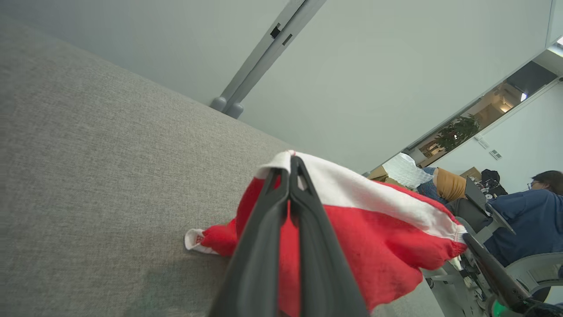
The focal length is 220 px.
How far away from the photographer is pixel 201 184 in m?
0.205

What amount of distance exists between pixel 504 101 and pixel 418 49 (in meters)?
3.360

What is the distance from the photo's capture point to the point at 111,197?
144 millimetres

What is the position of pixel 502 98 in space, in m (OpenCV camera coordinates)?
(3.008, -0.726, 2.747)

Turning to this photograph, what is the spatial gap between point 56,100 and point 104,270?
137 mm

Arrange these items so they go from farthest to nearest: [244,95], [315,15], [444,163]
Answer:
[444,163], [244,95], [315,15]

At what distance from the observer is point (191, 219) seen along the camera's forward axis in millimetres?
175

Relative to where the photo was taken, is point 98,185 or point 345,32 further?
point 345,32

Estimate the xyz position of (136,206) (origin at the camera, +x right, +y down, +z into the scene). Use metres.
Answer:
(-0.105, 0.039, 0.152)

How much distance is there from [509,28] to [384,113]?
444 mm

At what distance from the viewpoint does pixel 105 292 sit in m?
0.113

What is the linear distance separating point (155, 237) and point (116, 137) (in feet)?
0.301

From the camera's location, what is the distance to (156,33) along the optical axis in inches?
17.17

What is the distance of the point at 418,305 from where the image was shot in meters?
0.353

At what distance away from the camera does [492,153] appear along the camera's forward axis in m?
2.407

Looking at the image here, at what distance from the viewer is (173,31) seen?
446 millimetres

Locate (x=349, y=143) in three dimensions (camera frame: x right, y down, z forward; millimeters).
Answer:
(289, -38, 902)

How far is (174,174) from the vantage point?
19.1cm

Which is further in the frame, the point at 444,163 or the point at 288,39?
the point at 444,163

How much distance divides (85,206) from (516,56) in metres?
1.202

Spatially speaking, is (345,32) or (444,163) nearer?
(345,32)

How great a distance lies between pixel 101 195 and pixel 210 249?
86mm

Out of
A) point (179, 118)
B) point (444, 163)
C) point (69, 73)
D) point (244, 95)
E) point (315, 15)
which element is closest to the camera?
point (69, 73)
